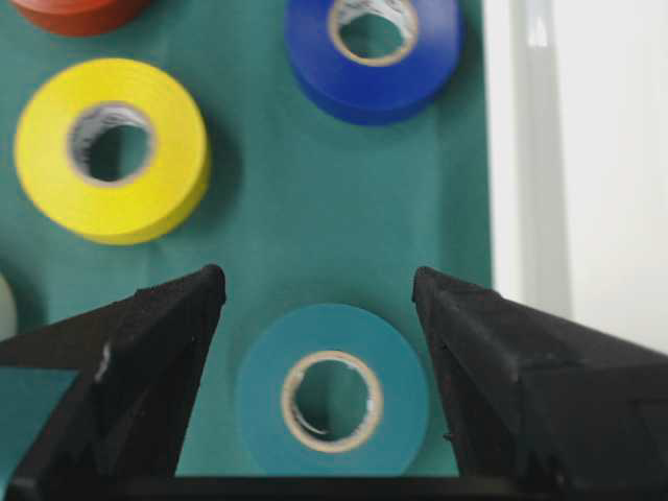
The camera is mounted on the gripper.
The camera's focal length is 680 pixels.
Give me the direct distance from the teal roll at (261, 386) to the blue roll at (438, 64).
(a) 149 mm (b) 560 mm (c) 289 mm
(a)
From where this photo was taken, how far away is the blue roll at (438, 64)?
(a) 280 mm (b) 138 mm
(a)
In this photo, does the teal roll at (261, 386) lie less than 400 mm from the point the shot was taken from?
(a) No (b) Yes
(b)
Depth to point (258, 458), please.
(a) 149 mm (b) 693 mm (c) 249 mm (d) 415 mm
(c)
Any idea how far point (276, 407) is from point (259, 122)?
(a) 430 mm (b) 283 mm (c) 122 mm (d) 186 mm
(c)
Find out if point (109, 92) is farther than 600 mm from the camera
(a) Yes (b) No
(b)
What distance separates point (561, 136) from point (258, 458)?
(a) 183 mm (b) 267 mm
(a)
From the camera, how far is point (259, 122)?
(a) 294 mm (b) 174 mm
(a)
